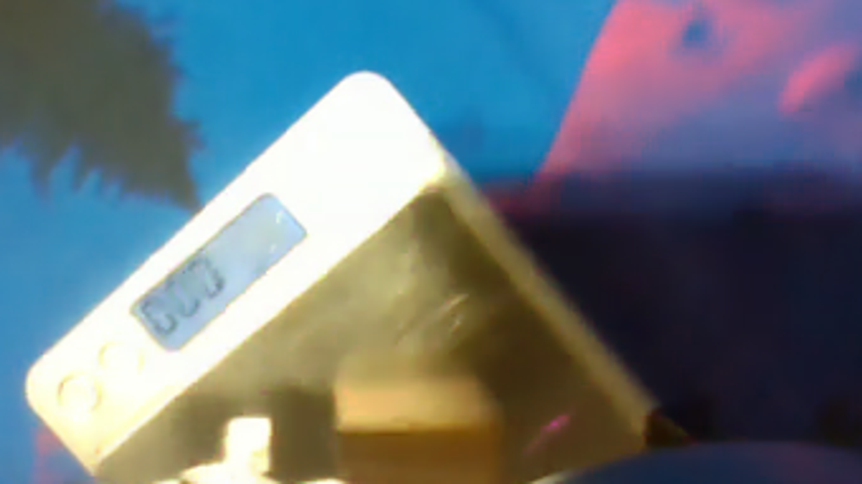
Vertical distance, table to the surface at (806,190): 0.0 inches
